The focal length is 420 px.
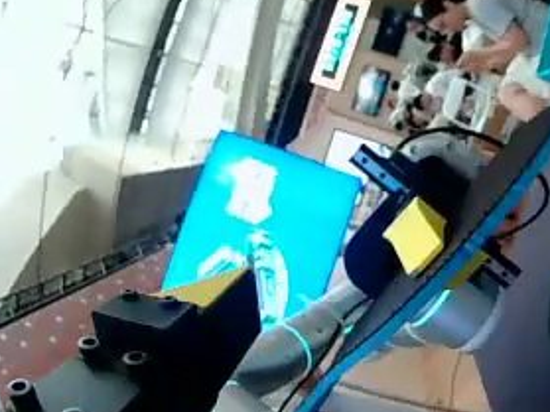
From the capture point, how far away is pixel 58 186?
4.882 metres

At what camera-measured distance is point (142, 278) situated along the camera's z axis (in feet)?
14.922

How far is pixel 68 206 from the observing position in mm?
4785

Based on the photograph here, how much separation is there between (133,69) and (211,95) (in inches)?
54.16

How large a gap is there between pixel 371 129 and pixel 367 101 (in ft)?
1.463

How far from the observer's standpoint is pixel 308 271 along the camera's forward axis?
5.243ft

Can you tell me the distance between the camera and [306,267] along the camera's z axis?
1600 mm

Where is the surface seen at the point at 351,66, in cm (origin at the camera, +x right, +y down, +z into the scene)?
(119.7, -225.1, 634.3)

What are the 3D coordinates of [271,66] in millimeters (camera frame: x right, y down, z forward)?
(-115, -2101, 6115)

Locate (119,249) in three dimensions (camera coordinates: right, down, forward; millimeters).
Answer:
(-2286, 691, 5737)

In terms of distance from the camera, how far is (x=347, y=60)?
20.813 feet

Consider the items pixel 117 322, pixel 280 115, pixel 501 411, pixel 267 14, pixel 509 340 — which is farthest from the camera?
pixel 280 115

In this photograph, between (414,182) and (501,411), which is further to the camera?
(501,411)

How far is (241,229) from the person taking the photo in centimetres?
166.1

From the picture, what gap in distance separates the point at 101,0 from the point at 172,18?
1.209 meters

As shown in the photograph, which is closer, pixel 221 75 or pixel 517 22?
pixel 517 22

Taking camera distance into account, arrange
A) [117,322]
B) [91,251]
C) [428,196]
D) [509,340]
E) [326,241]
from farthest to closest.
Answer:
[91,251] → [326,241] → [509,340] → [428,196] → [117,322]

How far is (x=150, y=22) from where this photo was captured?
17.085 ft

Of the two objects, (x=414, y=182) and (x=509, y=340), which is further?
(x=509, y=340)

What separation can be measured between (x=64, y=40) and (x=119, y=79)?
1.043 metres

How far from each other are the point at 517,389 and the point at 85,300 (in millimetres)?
3976

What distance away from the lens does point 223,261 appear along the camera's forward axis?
1.667 metres

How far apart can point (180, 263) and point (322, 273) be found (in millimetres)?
581
